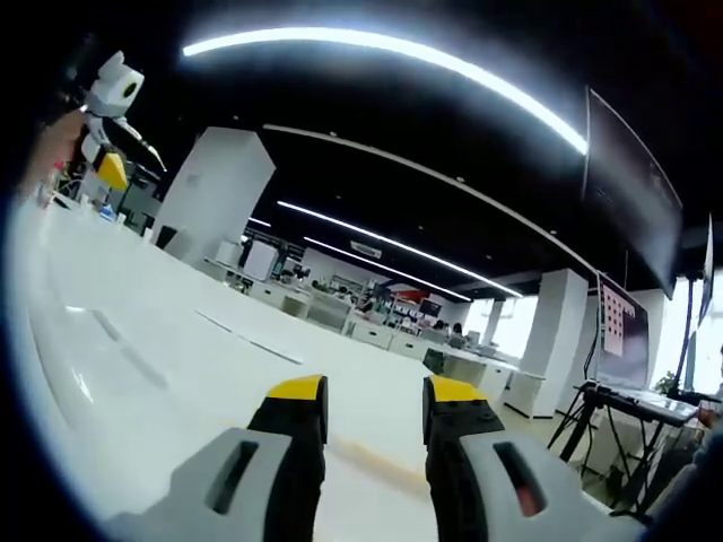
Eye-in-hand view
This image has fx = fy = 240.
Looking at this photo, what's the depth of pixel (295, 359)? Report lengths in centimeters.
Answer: Depth: 48 cm.
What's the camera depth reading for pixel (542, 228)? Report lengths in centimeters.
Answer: About 278 cm.
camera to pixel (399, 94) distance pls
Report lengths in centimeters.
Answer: 178 cm or so.
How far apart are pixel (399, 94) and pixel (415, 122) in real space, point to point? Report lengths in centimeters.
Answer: Best guess: 38 cm.
